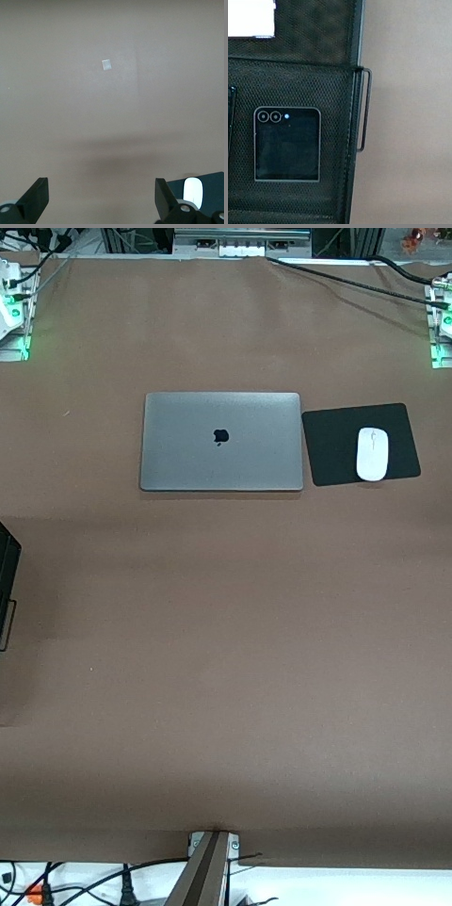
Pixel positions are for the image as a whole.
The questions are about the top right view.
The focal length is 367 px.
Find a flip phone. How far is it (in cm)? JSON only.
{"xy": [286, 144], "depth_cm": 39.2}
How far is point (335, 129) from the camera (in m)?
0.42
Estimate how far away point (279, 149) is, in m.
0.39
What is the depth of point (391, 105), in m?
0.53
